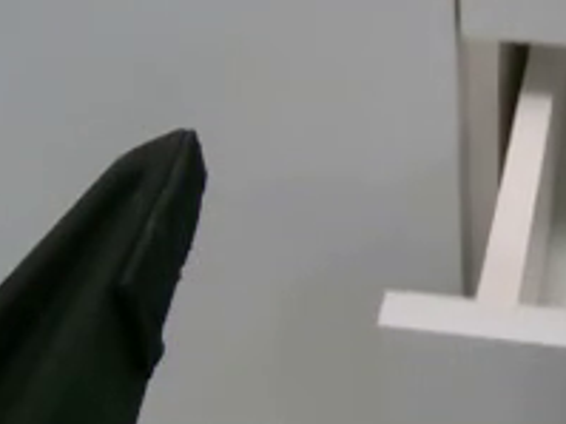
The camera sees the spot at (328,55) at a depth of 19.6 in.
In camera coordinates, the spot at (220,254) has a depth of 24.7 in.
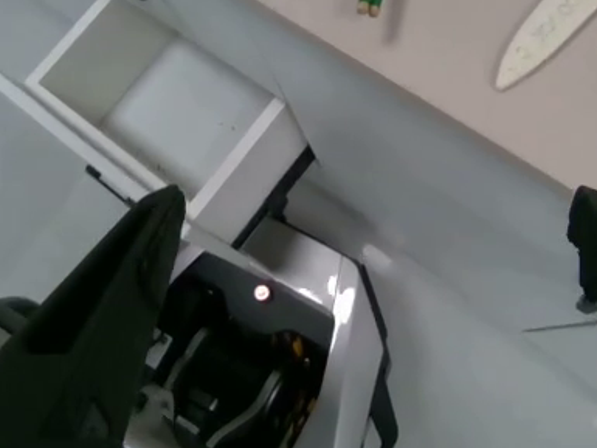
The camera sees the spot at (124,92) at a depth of 32.7 in.
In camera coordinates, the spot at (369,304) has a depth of 32.8 in.
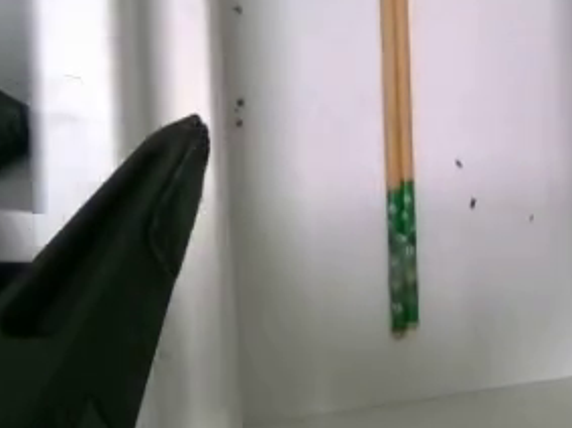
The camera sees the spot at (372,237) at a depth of 12.9 in.
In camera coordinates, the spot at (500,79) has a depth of 12.8 in.
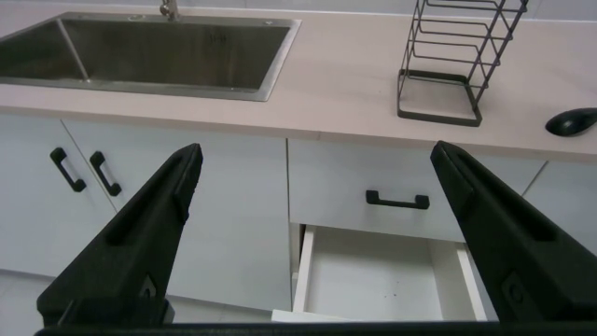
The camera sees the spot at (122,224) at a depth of 3.3 in.
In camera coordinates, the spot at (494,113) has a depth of 18.6 in.
